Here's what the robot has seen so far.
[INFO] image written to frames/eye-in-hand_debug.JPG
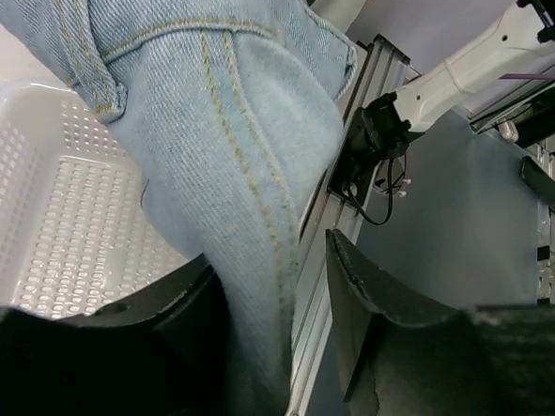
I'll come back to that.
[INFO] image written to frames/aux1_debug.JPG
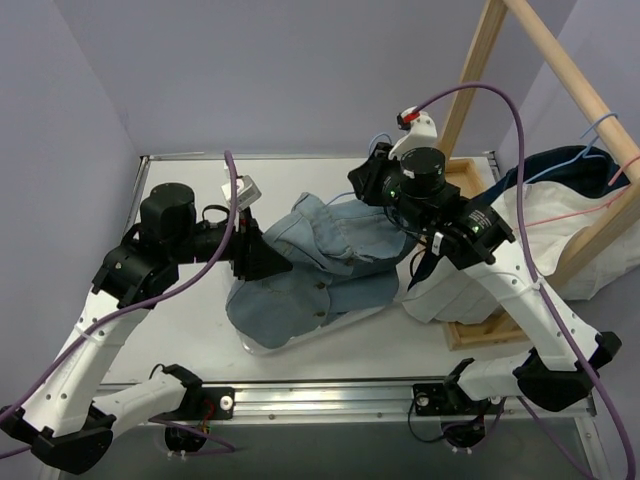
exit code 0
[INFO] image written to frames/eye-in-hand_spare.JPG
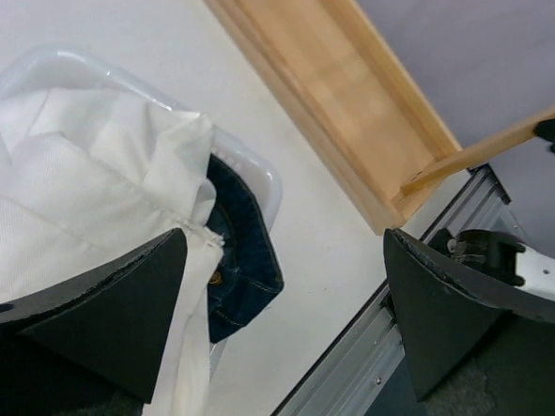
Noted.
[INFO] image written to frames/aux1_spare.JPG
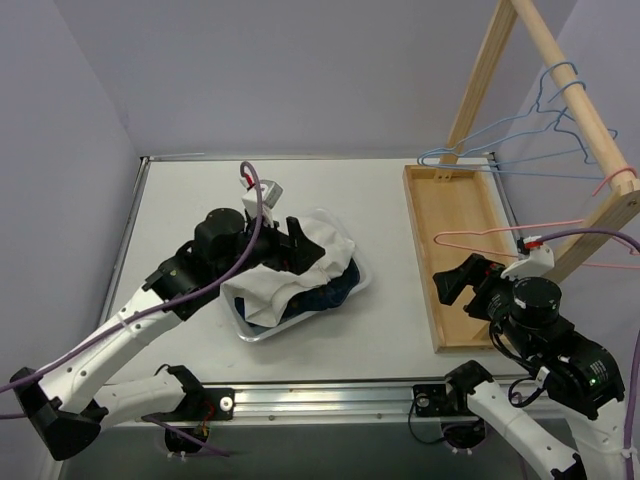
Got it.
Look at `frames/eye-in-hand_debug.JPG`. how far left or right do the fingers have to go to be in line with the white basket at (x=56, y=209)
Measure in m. 0.285 metres to the left
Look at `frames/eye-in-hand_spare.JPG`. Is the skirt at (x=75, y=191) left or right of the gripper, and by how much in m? 0.138 metres to the left
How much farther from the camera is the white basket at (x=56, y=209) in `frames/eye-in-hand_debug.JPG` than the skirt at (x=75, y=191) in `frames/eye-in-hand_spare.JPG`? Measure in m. 0.201 metres
